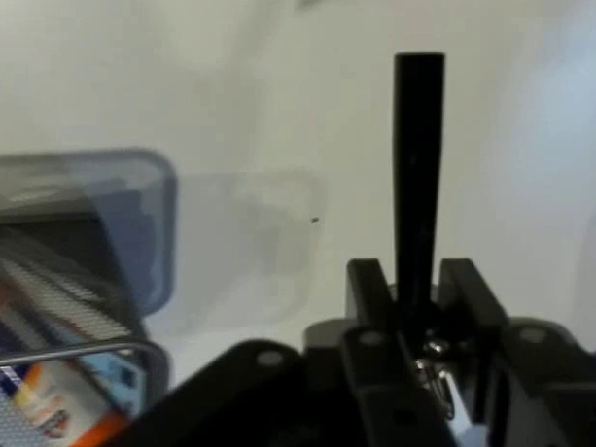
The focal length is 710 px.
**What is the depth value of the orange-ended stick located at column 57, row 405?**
~26.6 cm.

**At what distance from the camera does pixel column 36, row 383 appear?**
~25.8 cm.

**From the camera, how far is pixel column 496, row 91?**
~39.4 cm.

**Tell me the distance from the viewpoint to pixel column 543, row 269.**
~49.4 cm.

